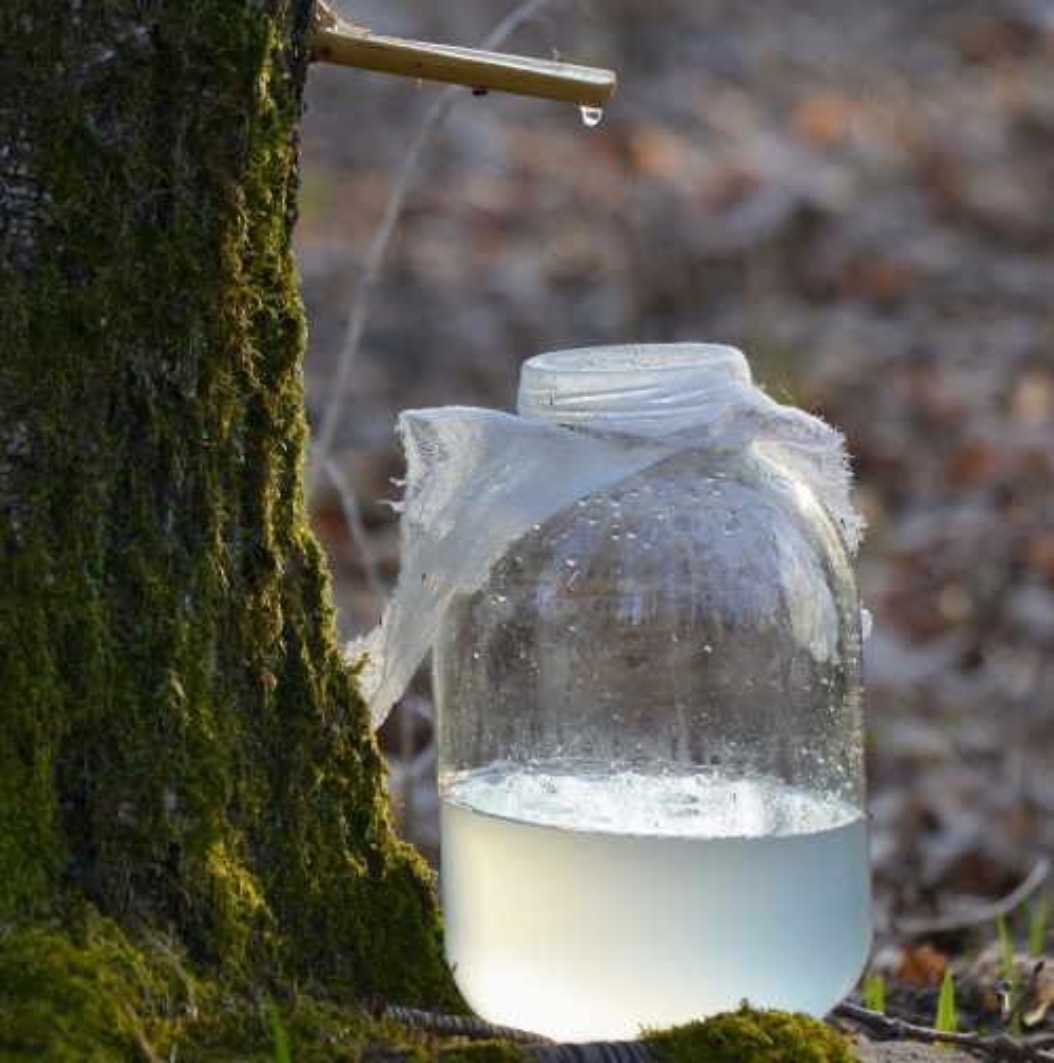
How much does the wooden spout measure along its longest side? Answer in centimetres. Leave out the unit.
11.2
What is the length of the cloudy liquid in jar at pixel column 648, row 897 at its widest or tallest, whichever is longer? Answer in centimetres. Leave out the unit.
14.9
Can I get the width of the glass jar at pixel column 658, row 756? Answer in centimetres. Leave out the unit.
16.3
I need the width of the wooden spout. Answer in centimetres. Leave out the unit.
1.3
From this photo, how wide is the twig on ground at pixel column 460, row 1026? Answer in centimetres. Leave out the unit.
0.7
Between the wooden spout at pixel column 464, row 66 and the cheesecloth cover at pixel column 568, row 467, what's the distance? Answer in centimetres. Leave out the unit.
15.3
